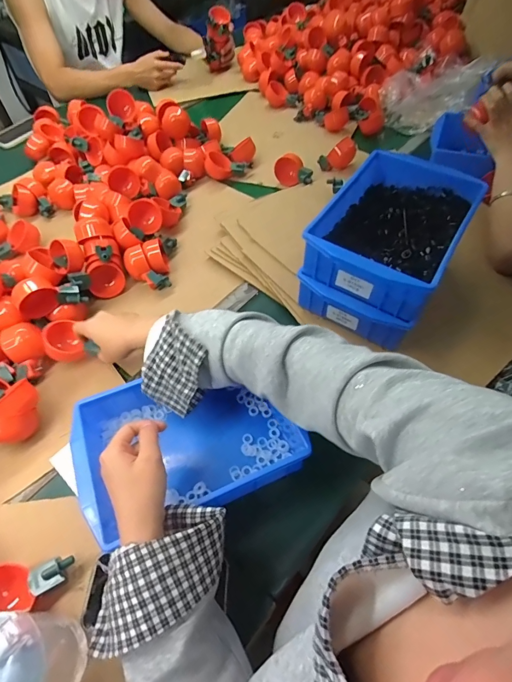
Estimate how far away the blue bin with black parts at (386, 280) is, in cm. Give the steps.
Endpoints: (423, 159), (351, 296)
Physical span ≈ 22.4 cm
Span in pixels = √((423 − 351)² + (296 − 159)²) = 155 px
Focal length ≈ 370 px
Depth = focal length × physical span / span in pixels = 370 × 22.4 / 155 = 53.5 cm
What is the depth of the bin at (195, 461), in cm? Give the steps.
Endpoints: (86, 522), (308, 434)
Physical span ≈ 30.1 cm
Span in pixels = √((308 − 86)² + (522 − 434)²) = 239 px
Depth = focal length × physical span / span in pixels = 370 × 30.1 / 239 = 46.6 cm
